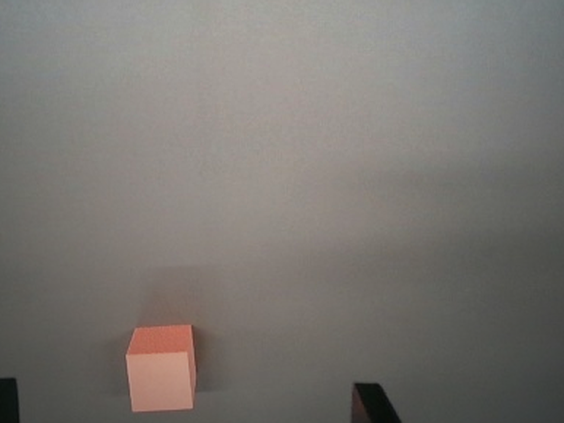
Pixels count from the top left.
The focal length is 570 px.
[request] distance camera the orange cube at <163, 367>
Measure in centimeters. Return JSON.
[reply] {"result_cm": 54.6}
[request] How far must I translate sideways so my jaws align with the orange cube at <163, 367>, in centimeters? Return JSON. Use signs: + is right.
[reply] {"right_cm": -4.8}
